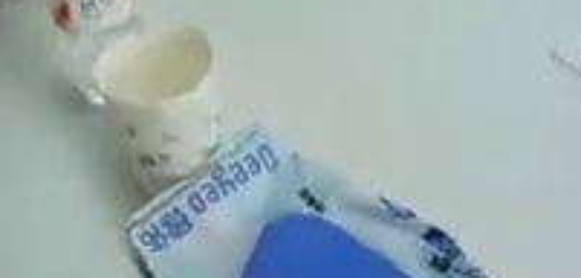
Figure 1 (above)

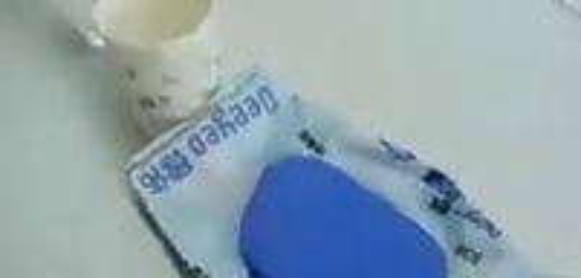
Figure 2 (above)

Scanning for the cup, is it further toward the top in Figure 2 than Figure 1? yes
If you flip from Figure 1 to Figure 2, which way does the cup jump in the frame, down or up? up
